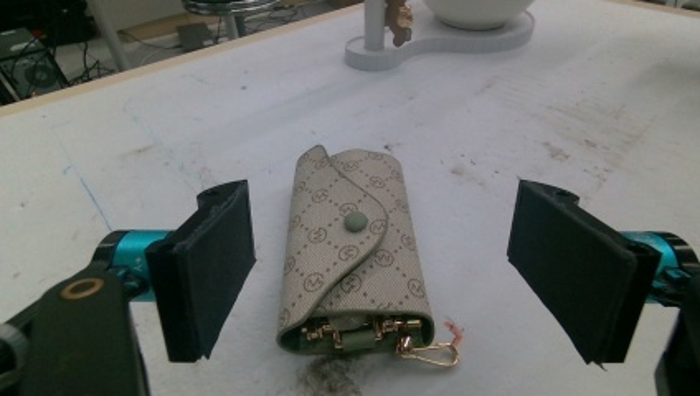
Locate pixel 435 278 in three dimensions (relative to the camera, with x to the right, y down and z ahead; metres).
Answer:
(0.041, 0.039, 0.175)

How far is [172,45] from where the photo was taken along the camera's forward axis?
198.4 cm

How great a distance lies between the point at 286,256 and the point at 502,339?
0.327 ft

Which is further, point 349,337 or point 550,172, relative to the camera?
point 550,172

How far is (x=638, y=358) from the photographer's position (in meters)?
0.145

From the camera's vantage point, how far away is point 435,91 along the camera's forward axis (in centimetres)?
31.6

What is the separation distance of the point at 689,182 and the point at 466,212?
14.8cm

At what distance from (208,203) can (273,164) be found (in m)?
0.158

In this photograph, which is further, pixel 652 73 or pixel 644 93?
pixel 652 73

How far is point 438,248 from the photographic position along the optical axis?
18.9cm

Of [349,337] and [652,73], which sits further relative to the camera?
[652,73]

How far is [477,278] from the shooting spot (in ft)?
0.573

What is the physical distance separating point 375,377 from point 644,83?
1.203ft

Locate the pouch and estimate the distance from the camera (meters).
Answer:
(388,254), 0.153 meters

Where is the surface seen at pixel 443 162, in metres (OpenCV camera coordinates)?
(0.063, -0.024, 0.242)

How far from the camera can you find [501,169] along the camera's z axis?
0.236 meters

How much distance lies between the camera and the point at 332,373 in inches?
5.62

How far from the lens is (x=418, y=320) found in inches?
5.71
